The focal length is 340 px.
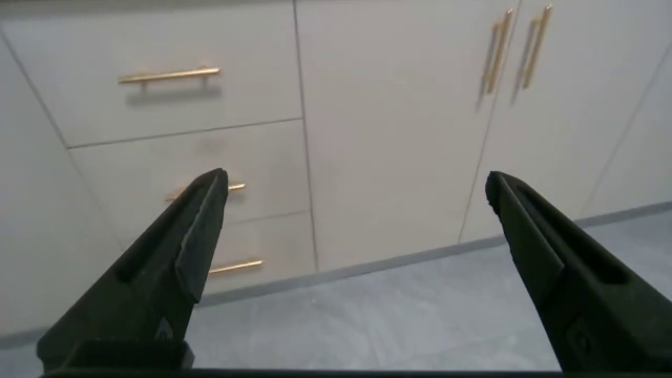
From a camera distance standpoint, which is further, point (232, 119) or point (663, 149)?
point (663, 149)

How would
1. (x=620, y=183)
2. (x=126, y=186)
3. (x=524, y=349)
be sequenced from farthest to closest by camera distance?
1. (x=620, y=183)
2. (x=524, y=349)
3. (x=126, y=186)

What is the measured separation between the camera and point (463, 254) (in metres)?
1.058

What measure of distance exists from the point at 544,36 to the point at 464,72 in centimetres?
17.7

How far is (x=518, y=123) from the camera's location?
82.7 centimetres

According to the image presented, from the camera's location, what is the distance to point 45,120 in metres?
0.540

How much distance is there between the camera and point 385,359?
0.834m

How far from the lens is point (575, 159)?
96.7 centimetres

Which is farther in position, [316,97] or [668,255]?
[668,255]

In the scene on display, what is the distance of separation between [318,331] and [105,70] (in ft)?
2.390

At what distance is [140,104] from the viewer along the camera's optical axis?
56.4 centimetres

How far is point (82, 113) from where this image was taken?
0.549 metres

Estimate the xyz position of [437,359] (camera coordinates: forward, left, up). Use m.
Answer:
(0.827, -0.250, -0.415)

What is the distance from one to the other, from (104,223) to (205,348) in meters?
0.403

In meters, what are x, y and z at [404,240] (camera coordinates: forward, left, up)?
(0.990, -0.204, -0.151)

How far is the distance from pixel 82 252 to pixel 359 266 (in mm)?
675

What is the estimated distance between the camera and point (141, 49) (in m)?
0.520

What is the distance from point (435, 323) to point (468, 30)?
0.700 metres

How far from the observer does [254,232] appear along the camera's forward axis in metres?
0.803

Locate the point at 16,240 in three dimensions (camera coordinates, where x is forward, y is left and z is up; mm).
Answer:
(658, 615, -101)

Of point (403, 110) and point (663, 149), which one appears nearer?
point (403, 110)

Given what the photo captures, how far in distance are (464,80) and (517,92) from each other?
0.496ft

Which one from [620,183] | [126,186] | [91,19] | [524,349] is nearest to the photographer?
[91,19]
